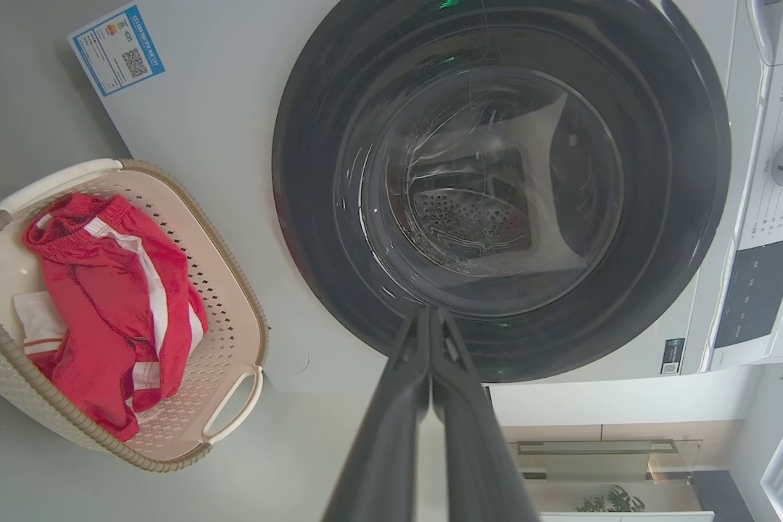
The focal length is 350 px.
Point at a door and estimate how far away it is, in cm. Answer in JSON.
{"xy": [307, 217], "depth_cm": 37.2}
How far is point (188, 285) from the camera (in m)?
0.401
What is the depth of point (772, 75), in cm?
27.4
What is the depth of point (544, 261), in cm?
42.4
